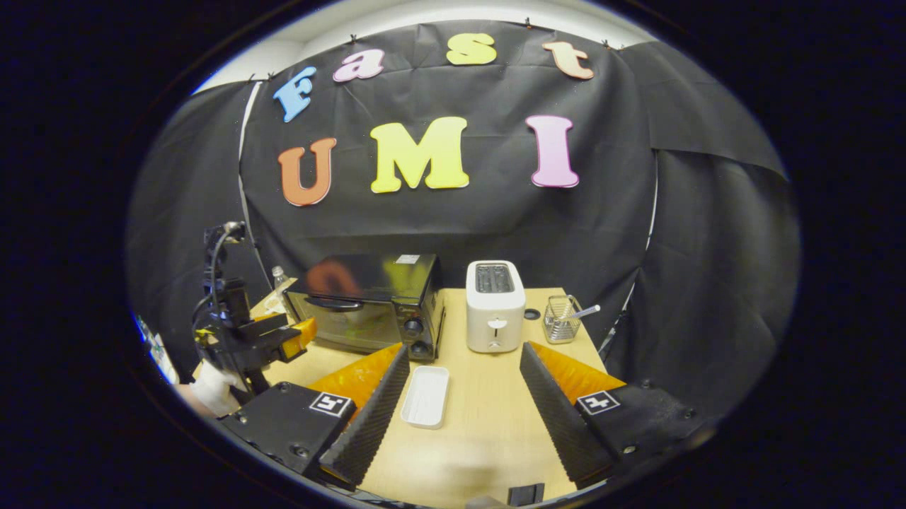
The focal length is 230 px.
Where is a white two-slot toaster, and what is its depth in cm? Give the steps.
Pixel: (494, 305)
Edges: (466, 306), (524, 306)
Size in pixels = 524 − 466 = 58 px
Actual size ≈ 11.5 cm
Depth = focal length × actual size ÷ size in pixels = 230 × 11.5 ÷ 58 = 45.6 cm
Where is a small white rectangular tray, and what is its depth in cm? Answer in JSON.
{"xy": [425, 396], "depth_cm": 35.0}
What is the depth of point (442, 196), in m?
0.766
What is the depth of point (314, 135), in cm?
68.7
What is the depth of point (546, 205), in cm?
72.6
